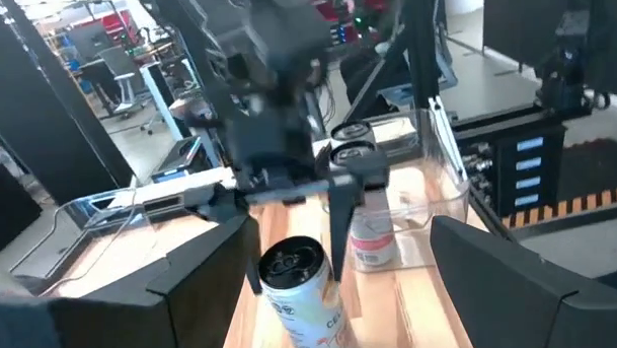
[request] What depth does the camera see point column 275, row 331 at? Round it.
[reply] 39 centimeters
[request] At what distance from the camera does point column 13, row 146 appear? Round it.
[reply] 210 centimeters
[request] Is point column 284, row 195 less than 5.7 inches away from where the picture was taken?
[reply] nope
